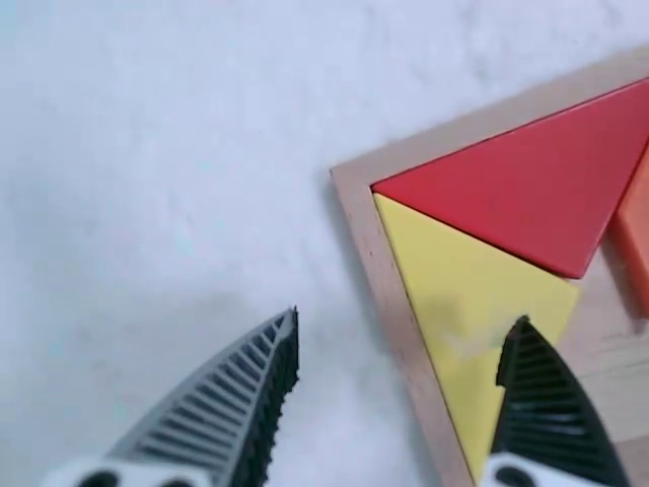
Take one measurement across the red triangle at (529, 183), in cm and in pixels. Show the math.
Physical size: about 4.6 cm
Edge pixels: (509, 131), (566, 277)
Apparent size = sqrt((566 - 509)^2 + (277 - 131)^2) = 157 px
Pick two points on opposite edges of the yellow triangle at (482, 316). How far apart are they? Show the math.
Physical size: about 4.6 cm
Edge pixels: (423, 338), (573, 285)
Apparent size = sqrt((573 - 423)^2 + (338 - 285)^2) = 159 px
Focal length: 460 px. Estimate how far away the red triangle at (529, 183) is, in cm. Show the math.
Distance from the camera = focal length * physical size / apparent size = 460 * 4.6 / 157 = 13.5 cm
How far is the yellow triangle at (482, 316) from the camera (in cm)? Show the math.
Distance from the camera = focal length * physical size / apparent size = 460 * 4.6 / 159 = 13.3 cm
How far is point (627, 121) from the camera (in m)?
0.132
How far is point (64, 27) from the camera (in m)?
0.164
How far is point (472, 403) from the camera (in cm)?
13.6
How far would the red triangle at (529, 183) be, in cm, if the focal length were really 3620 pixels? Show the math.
Distance from the camera = focal length * physical size / apparent size = 3620 * 4.6 / 157 = 106.1 cm
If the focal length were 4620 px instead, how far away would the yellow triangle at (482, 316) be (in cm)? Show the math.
Distance from the camera = focal length * physical size / apparent size = 4620 * 4.6 / 159 = 133.7 cm
